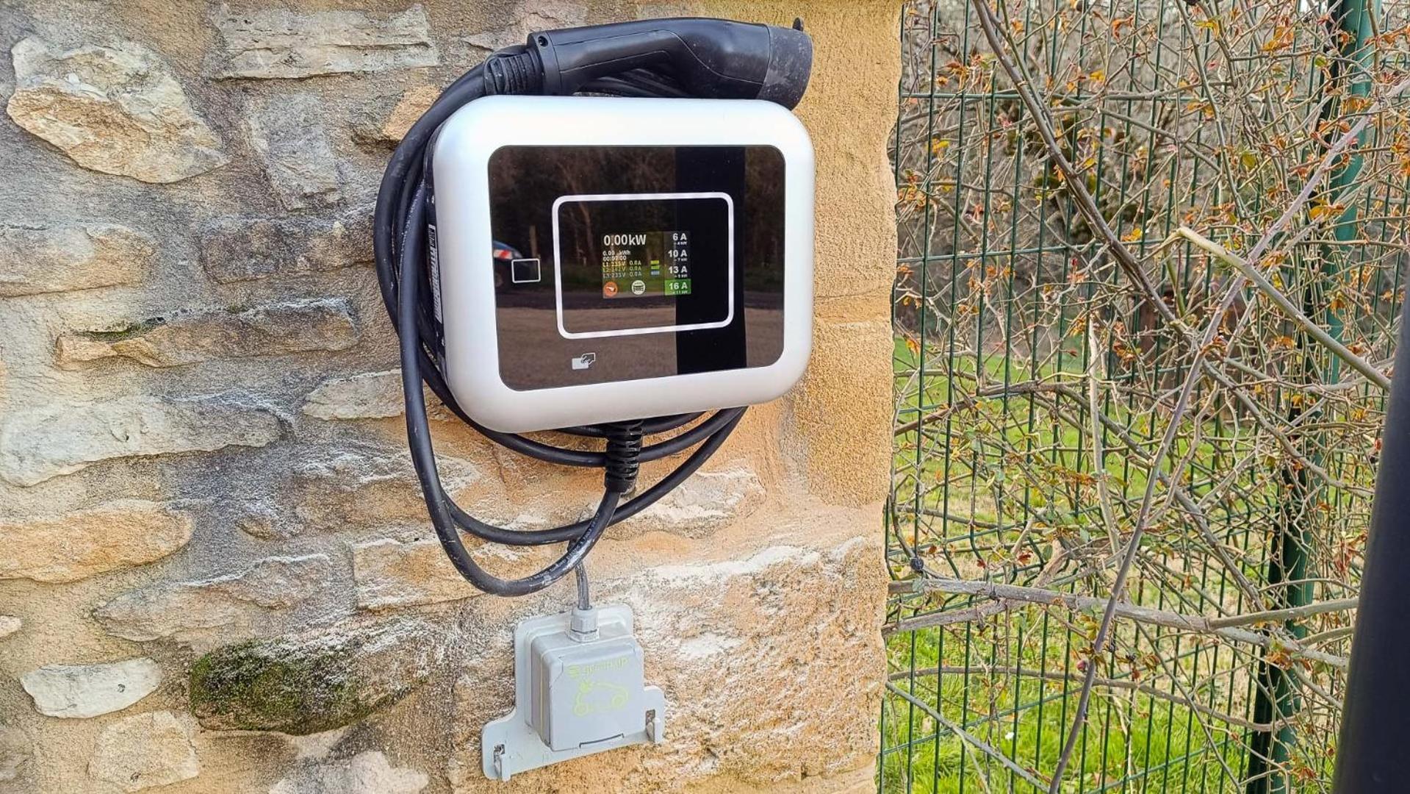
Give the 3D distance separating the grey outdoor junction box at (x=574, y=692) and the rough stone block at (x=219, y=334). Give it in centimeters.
40.1 centimeters
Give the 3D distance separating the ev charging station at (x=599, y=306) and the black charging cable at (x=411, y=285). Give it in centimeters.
13.5 centimeters
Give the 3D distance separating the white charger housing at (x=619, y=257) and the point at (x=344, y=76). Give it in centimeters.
25.2 centimeters
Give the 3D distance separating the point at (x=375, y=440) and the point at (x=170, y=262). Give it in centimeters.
20.5 centimeters
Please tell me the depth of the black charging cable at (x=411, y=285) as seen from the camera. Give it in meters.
It's roughly 1.212 meters from the lens.
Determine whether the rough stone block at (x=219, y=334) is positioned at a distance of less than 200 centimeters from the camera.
Yes
